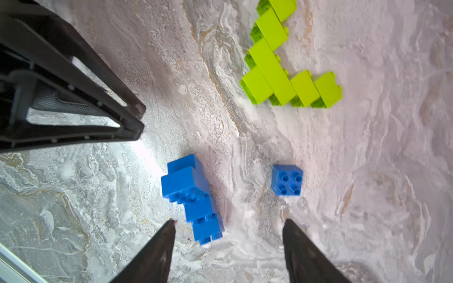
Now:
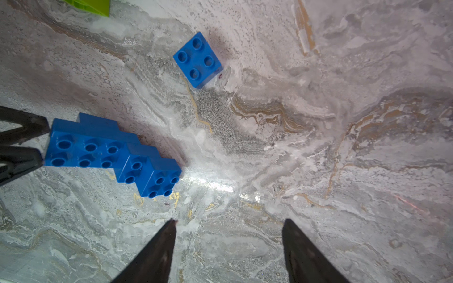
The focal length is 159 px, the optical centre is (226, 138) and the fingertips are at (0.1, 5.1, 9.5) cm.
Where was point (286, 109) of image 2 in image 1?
[307, 234]
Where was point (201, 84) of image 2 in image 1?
[280, 194]
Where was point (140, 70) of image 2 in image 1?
[245, 149]
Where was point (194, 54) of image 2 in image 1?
[291, 179]
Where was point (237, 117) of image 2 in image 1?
[279, 219]
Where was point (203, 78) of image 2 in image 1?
[284, 194]
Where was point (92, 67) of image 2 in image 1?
[215, 119]
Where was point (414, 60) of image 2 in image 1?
[375, 253]
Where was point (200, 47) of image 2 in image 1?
[298, 181]
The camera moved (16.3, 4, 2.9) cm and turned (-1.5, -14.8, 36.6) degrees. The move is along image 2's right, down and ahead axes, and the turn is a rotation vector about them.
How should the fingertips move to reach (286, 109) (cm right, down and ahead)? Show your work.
In image 1: (307, 234)
Lens distortion: small
Without the rotation = (307, 234) rotated by (1.5, 14.8, -36.6) degrees = (419, 154)
Parallax in x = 419 − 286 = 133 px
Pixels from centre = 419 − 226 = 193 px
Depth = (focal length × move right − pixels from centre × move ahead) / parallax = (159 × 16.3 − 193 × 2.9) / 133 = (2591.7 − 559.7) / 133 = 2032 / 133 = 15.3 cm
Right of the camera ≈ 5.8 cm
Down from the camera ≈ -2.6 cm
From the fingertips = (right, down, depth) − fingertips = (5.8, -2.6, 15.3) − (0.1, 5.1, 9.5) = (5.7, -7.7, 5.8) cm
Is that point where the fingertips would close? no
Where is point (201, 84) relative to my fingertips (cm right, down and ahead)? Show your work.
In image 1: (280, 194)
Lens distortion: small
Without the rotation = (280, 194) rotated by (1.5, 14.8, -36.6) degrees = (355, 134)
Parallax in x = 355 − 201 = 154 px
Pixels from centre = 355 − 226 = 129 px
Depth = (focal length × move right − pixels from centre × move ahead) / parallax = (159 × 16.3 − 129 × 2.9) / 154 = (2591.7 − 374.1) / 154 = 2217.6 / 154 = 14.4 cm
Right of the camera ≈ -2.3 cm
Down from the camera ≈ -4.6 cm
From the fingertips = (right, down, depth) − fingertips = (-2.3, -4.6, 14.4) − (0.1, 5.1, 9.5) = (-2.4, -9.7, 4.9) cm
Is that point where the fingertips would close? no
